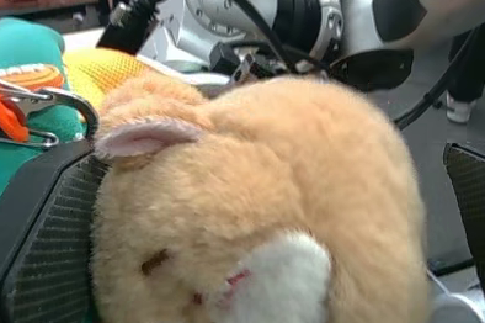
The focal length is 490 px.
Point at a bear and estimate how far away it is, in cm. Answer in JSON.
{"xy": [262, 248], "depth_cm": 8.0}
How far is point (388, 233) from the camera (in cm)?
8.2
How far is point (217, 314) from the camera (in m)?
0.083
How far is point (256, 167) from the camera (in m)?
0.085
